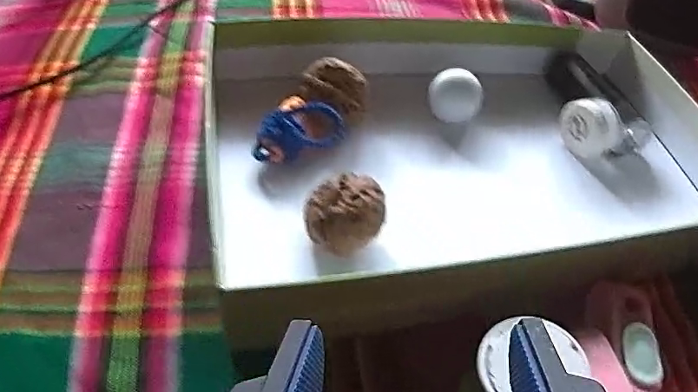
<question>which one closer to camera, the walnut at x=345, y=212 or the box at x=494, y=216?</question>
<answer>The walnut.</answer>
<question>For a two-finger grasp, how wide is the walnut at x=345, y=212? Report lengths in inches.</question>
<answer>~1.2 in.</answer>
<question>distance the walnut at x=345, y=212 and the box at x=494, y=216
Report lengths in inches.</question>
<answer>~2.9 in.</answer>
